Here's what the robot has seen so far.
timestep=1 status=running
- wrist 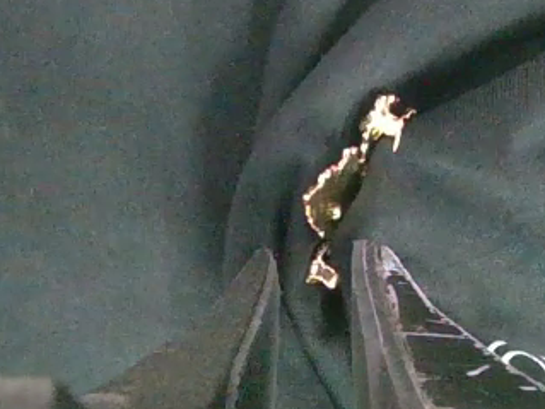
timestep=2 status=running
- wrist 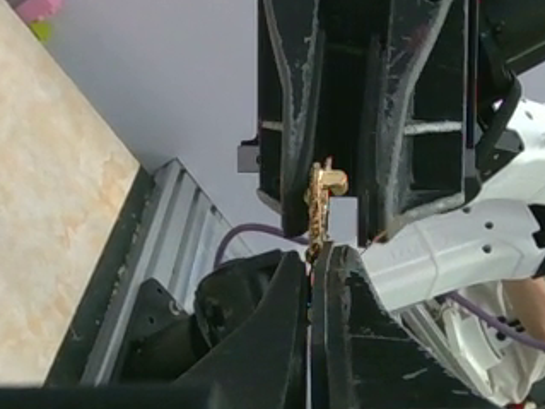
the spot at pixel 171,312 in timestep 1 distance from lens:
17.9 cm
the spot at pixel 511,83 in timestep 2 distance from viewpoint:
34.2 cm
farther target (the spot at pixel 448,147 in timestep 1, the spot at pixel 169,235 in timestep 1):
the spot at pixel 169,235 in timestep 1
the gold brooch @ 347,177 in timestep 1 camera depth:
14.9 cm
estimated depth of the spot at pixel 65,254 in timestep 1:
16.4 cm
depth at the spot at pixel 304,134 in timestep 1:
14.4 cm
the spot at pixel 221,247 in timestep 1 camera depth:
17.5 cm
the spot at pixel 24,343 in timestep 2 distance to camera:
51.5 cm
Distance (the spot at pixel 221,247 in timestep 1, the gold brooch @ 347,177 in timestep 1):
4.1 cm
